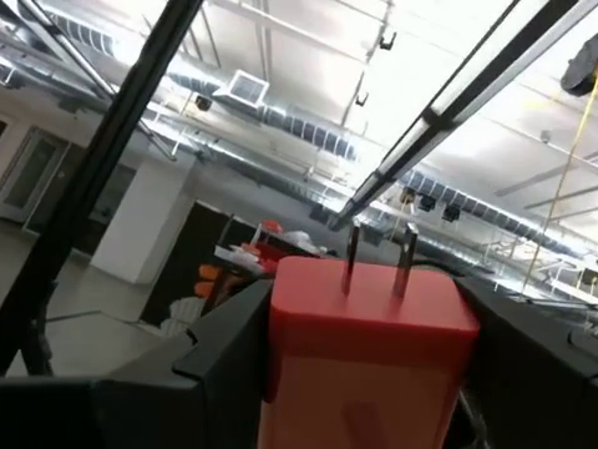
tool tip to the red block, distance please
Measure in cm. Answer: 2.7
